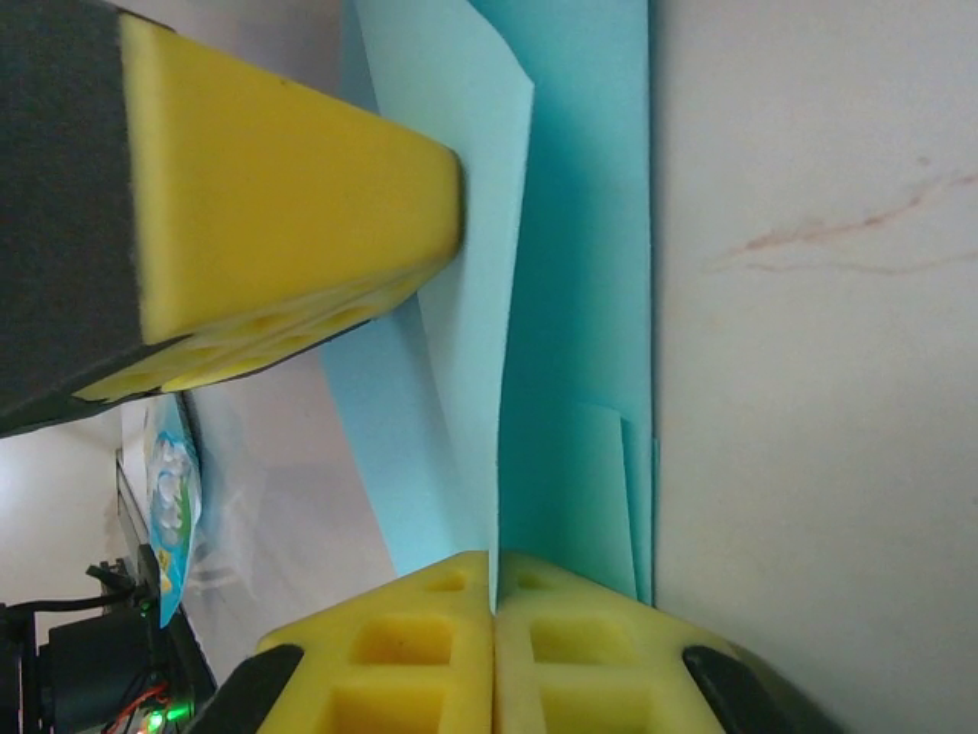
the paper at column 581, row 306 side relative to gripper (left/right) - right
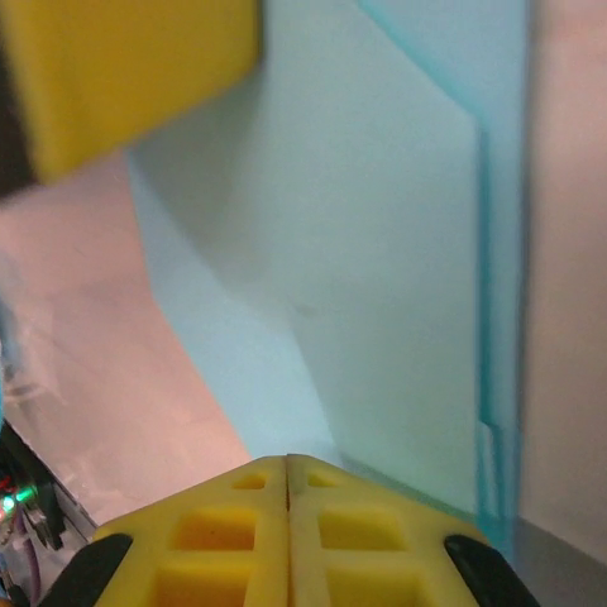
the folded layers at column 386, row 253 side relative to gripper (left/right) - right
